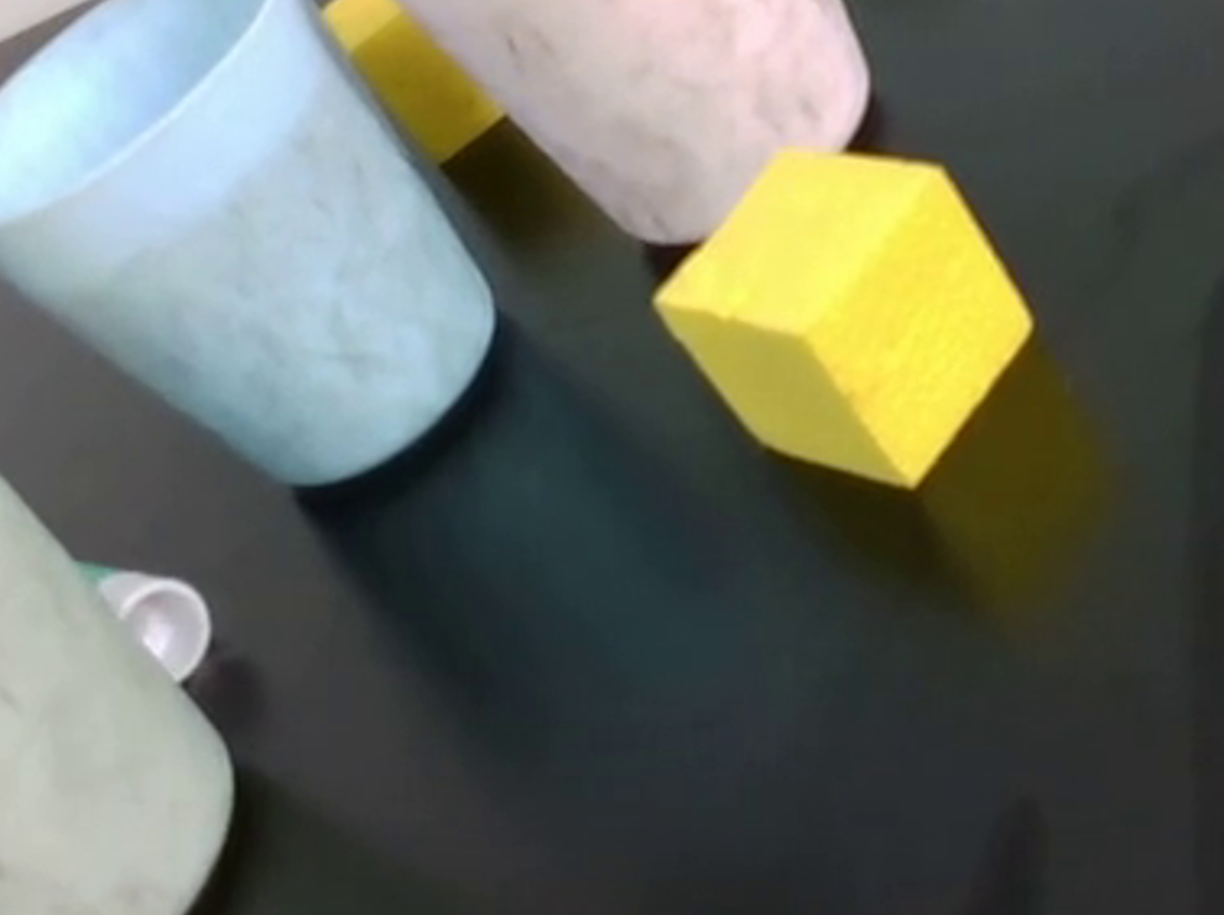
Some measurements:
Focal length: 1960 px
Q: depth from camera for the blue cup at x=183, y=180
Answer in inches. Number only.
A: 10.4
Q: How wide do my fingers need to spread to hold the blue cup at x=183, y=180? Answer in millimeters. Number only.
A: 56
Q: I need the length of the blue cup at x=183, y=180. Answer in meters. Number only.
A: 0.084
